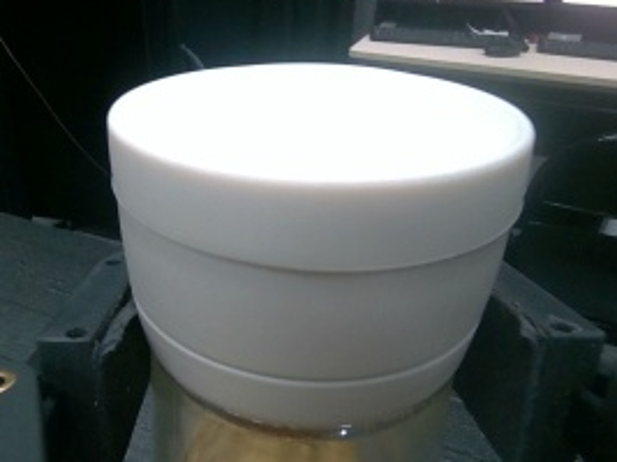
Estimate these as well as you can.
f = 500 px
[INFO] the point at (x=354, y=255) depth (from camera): 5.7 cm.
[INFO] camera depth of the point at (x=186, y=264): 6.1 cm.
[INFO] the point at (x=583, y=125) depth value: 214.2 cm.
